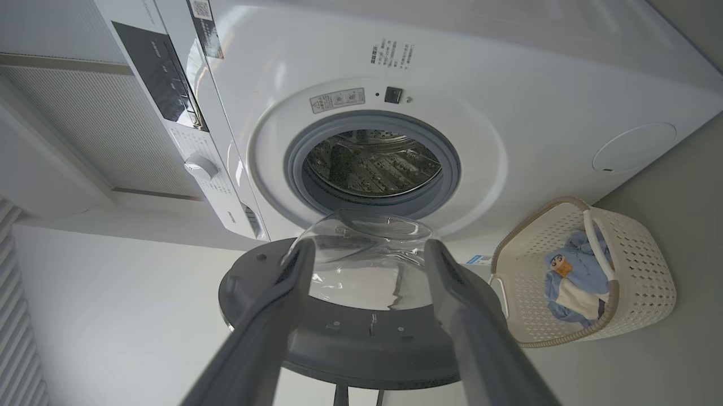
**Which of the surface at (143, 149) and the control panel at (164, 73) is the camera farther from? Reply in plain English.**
Comparing the surface at (143, 149) with the control panel at (164, 73), the object at greater depth is the surface at (143, 149).

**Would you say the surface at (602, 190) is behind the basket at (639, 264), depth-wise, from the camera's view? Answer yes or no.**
Yes

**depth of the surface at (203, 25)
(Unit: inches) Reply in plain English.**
From the look of it, the surface at (203, 25) is 11.7in from the camera.

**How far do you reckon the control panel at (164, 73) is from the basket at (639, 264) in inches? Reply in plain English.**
The distance separating the control panel at (164, 73) and the basket at (639, 264) is roughly 27.1in.

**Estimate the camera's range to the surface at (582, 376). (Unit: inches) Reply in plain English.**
Measured from the camera, the surface at (582, 376) is 20.6in away.

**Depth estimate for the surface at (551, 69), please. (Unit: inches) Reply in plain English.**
From where the picture was taken, the surface at (551, 69) is about 12.0in away.

